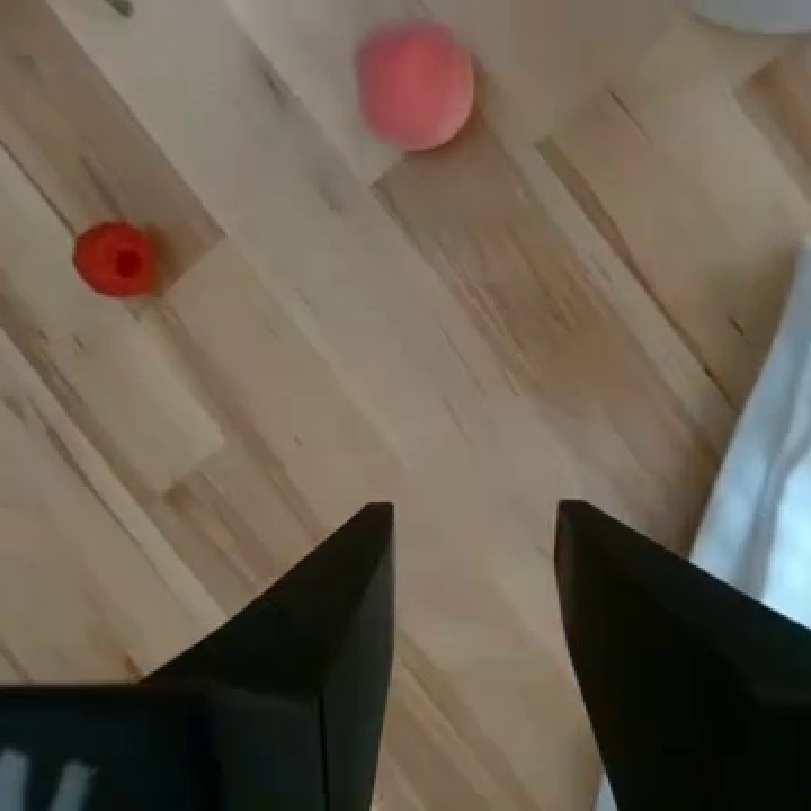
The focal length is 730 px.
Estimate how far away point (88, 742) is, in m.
0.04
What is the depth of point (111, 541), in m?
0.26
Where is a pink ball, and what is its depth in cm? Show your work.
Location: (413, 59)
Edge pixels: (362, 92), (474, 79)
Apparent size = √((474 - 362)² + (92 - 79)²) = 113 px
Real size ≈ 2.9 cm
Distance = focal length × real size / apparent size = 730 × 2.9 / 113 = 18.7 cm
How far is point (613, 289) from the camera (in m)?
0.21
